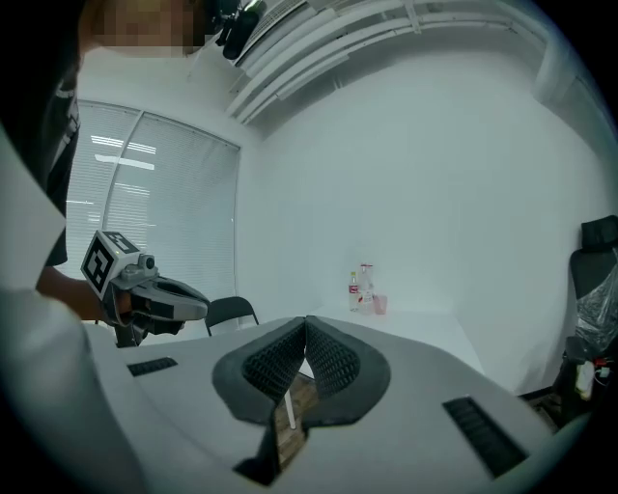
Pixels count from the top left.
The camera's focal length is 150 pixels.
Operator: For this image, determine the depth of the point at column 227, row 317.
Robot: 105.7 centimetres
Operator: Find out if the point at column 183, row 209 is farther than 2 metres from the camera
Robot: no
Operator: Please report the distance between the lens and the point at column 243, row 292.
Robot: 133.8 centimetres
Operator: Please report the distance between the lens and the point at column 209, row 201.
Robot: 116.3 centimetres
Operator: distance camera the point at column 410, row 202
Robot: 70.3 centimetres
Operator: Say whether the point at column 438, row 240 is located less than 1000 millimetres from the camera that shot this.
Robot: yes
